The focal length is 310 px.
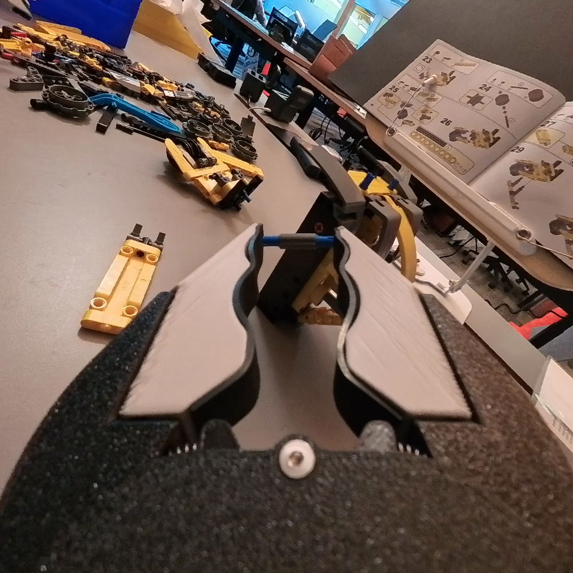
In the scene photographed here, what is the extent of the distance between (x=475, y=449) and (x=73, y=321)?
0.19 meters

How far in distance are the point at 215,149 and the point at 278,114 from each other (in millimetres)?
355

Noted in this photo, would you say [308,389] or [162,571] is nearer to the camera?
[162,571]

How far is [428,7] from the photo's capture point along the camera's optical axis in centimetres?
39.2

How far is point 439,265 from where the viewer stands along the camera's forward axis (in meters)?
0.56

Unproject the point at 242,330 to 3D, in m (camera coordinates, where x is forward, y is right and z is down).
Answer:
(0.083, -0.011, 0.011)

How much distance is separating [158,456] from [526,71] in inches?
18.31

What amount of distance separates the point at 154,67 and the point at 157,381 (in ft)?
2.10

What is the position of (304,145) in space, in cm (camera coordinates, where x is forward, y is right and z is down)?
(58.0, 3.4, -27.4)

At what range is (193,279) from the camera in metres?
0.10

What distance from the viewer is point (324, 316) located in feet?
0.77

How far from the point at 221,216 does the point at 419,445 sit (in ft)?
0.93

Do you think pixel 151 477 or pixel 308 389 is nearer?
pixel 151 477

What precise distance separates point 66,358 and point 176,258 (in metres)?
0.10

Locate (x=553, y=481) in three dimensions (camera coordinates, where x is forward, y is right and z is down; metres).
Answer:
(0.054, 0.045, 0.032)

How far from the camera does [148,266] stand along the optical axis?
0.704 ft

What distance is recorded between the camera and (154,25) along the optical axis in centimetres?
67.0

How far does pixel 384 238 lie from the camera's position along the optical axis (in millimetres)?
166

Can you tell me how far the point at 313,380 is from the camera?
0.23 metres

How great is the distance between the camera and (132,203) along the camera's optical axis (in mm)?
260
